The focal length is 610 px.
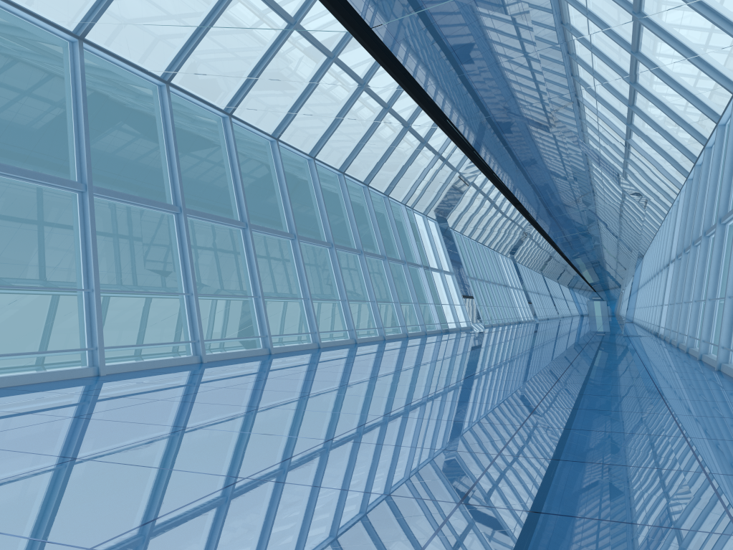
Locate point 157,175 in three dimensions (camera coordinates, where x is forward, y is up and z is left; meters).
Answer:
(45.55, 7.24, 15.69)

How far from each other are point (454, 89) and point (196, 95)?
17.0 ft

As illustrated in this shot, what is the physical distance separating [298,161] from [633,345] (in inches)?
1131

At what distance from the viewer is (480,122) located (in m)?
9.70

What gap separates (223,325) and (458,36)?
35.0 meters

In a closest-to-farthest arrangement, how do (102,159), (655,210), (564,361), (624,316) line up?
1. (564,361)
2. (655,210)
3. (624,316)
4. (102,159)

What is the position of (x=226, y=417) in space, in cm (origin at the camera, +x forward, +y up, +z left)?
(490, -97, 101)

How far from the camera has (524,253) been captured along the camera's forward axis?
38.6m

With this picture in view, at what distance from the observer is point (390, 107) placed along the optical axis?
357 inches

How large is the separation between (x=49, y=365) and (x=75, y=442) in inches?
1907

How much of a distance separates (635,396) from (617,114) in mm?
6155

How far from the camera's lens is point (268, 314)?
122ft

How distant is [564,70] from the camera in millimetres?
8110

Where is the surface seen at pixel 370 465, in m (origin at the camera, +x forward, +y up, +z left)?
(3.52, -0.91, -0.02)

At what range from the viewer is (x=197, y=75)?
30.4ft

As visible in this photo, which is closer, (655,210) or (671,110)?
(671,110)

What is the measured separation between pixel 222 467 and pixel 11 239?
53409mm

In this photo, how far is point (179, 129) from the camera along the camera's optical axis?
150 ft

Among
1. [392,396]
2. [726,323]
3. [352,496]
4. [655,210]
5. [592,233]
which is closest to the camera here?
[352,496]

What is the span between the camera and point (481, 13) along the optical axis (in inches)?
239

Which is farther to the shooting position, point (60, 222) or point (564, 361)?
point (60, 222)

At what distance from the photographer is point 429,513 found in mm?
2749

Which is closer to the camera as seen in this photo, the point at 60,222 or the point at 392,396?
the point at 392,396
